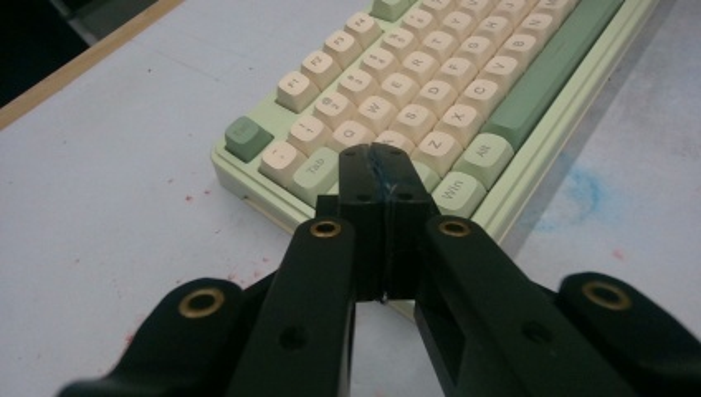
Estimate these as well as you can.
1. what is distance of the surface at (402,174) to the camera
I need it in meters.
0.099
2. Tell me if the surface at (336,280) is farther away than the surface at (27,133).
Nope
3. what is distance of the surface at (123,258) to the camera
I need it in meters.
0.199
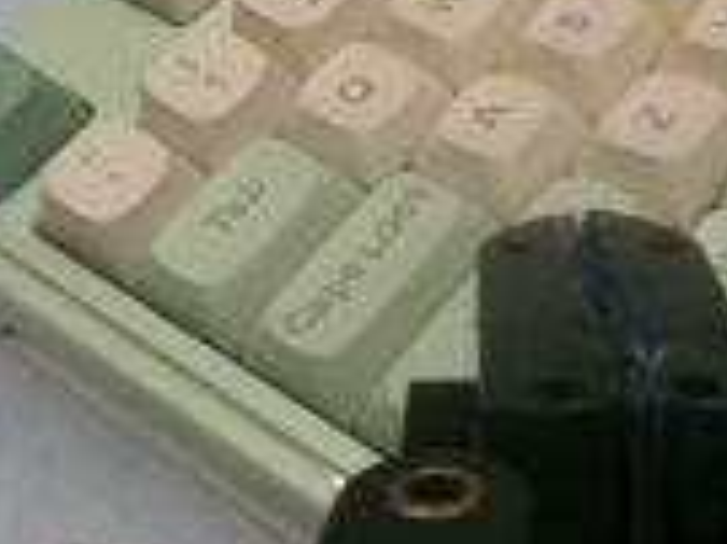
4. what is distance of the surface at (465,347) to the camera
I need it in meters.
0.128
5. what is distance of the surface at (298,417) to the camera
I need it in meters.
0.137
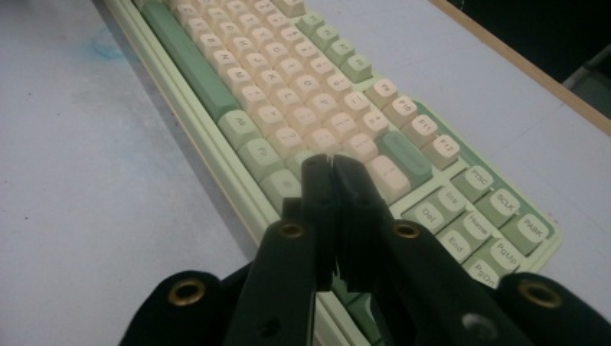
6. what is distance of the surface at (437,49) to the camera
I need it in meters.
0.353
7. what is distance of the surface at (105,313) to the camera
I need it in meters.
0.132
